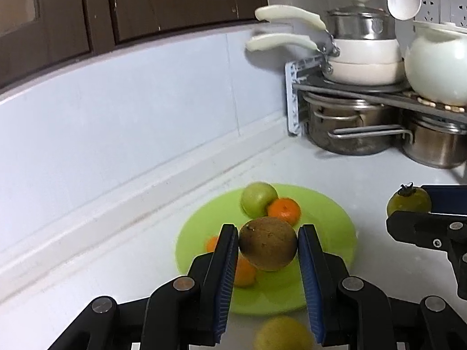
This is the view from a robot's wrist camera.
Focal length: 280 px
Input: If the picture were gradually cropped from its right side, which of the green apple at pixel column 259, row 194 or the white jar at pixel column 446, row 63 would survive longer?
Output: the green apple
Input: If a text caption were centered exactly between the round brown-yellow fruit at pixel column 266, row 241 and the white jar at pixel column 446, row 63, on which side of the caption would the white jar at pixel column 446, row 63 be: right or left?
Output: right
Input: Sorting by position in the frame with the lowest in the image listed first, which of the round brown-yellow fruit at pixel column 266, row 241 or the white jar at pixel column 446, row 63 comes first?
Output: the round brown-yellow fruit
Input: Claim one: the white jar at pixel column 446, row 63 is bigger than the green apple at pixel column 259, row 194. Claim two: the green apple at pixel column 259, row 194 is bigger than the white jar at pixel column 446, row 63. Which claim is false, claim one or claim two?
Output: claim two
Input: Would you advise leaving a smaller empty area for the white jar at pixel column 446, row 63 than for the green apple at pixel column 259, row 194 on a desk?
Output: no
